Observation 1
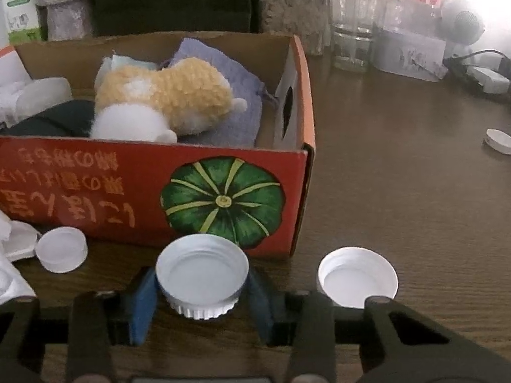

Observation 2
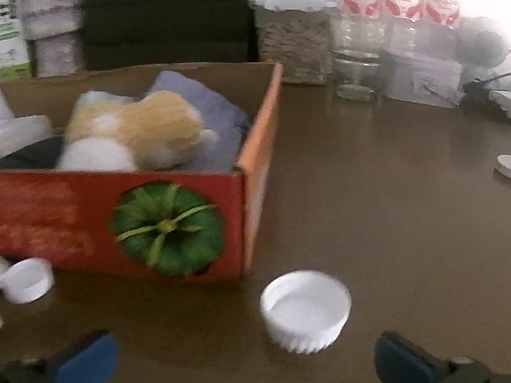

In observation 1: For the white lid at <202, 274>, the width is 3.6 cm.
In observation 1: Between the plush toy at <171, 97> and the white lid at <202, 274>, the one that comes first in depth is the white lid.
